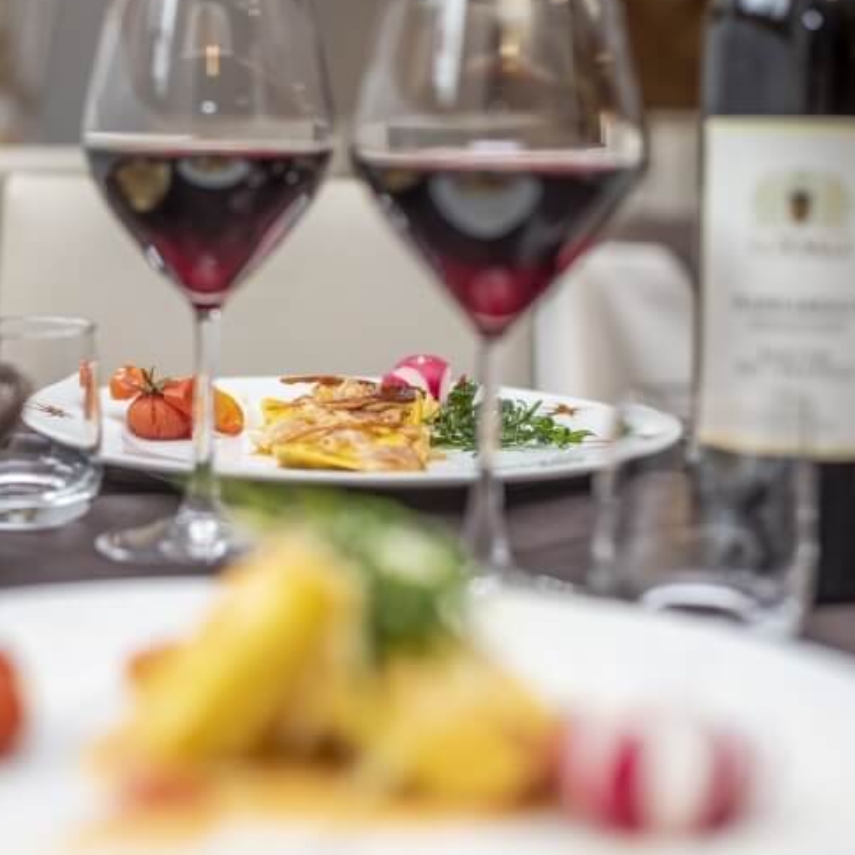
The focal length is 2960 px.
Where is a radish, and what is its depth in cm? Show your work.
Position in the image: (654, 774)
Edge pixels: (559, 767), (750, 783)
Span in the image = √((750 − 559)² + (783 − 767)²) = 192 px
Physical span ≈ 4.4 cm
Distance = focal length × physical span / span in the image = 2960 × 4.4 / 192 = 67.8 cm
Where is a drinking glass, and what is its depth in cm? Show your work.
Position in the image: (711, 531)
Edge pixels: (600, 515), (817, 545)
Span in the image = √((817 − 600)² + (545 − 515)²) = 219 px
Physical span ≈ 6.8 cm
Distance = focal length × physical span / span in the image = 2960 × 6.8 / 219 = 91.9 cm
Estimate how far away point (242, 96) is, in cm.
107.1
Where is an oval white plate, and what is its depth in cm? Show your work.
Position in the image: (432, 478)
Edge pixels: (25, 420), (670, 446)
Span in the image = √((670 − 25)² + (446 − 420)²) = 646 px
Physical span ≈ 25.5 cm
Distance = focal length × physical span / span in the image = 2960 × 25.5 / 646 = 116.8 cm
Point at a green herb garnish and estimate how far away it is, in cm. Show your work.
Position in the image: (379, 556)
Edge pixels: (228, 483), (460, 617)
Span in the image = √((460 − 228)² + (617 − 483)²) = 268 px
Physical span ≈ 6.6 cm
Distance = focal length × physical span / span in the image = 2960 × 6.6 / 268 = 72.9 cm
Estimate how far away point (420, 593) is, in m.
0.713
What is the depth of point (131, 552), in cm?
106.1
